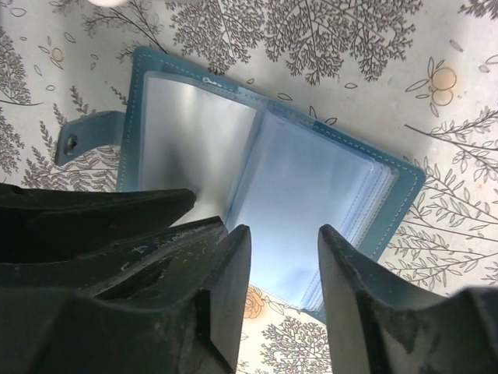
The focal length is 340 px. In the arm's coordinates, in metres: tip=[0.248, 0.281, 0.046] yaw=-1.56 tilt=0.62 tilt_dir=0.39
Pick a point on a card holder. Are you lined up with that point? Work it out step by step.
Card holder: pixel (281, 174)
Going straight down, the gripper lands at: (297, 212)
Error right in the image ≈ -0.008 m
Error up in the image ≈ 0.020 m
Image right, in the arm's axes = (cos(yaw), sin(yaw)) = (cos(-1.56), sin(-1.56)) = (0.011, -1.000)
Image up, in the arm's axes = (-sin(yaw), cos(yaw)) = (1.000, 0.011)
Move = error right · image right + error up · image up = -0.008 · (0.011, -1.000) + 0.020 · (1.000, 0.011) = (0.020, 0.008) m
Goal = tip + move = (0.248, 0.281) + (0.020, 0.008) = (0.268, 0.289) m
Distance to move = √(0.020² + 0.008²) = 0.022 m
Lined up (within 0.02 m)? 0.022 ≥ 0.02, so no
